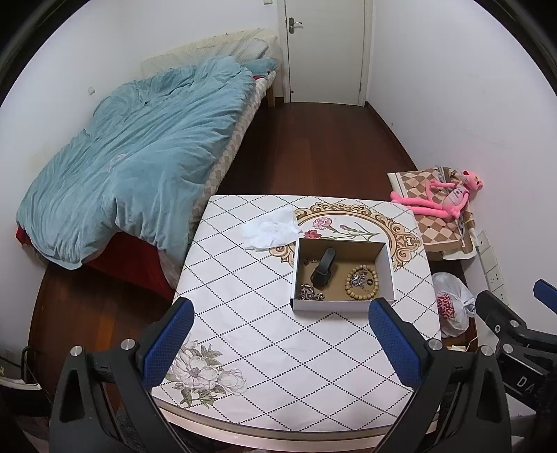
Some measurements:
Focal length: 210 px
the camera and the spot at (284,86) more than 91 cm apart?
yes
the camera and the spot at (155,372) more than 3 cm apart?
yes
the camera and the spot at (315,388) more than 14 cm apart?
yes
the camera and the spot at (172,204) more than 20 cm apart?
yes
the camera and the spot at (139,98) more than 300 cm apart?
no
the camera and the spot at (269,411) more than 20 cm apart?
yes
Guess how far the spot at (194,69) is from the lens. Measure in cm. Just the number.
129.5
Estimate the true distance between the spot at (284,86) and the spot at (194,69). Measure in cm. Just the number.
101.0
